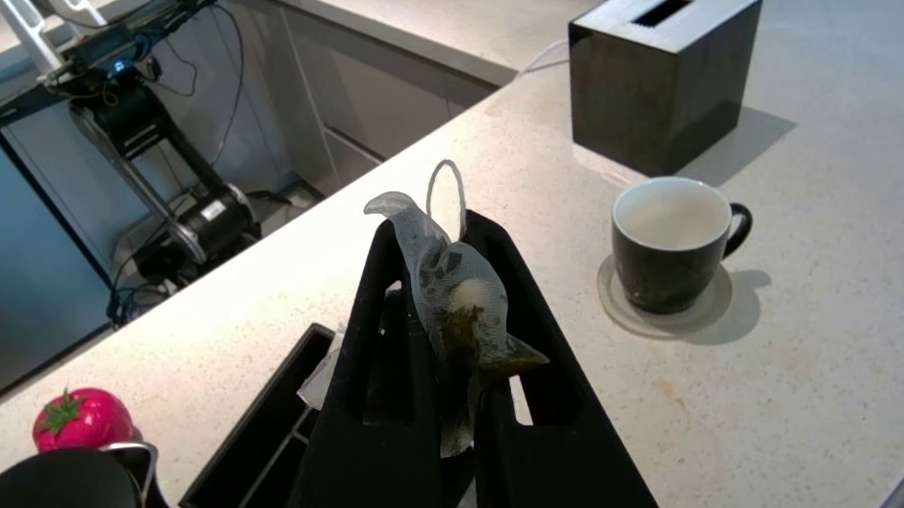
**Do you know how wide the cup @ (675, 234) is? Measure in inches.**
Looks like 4 inches.

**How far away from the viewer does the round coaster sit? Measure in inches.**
22 inches or so.

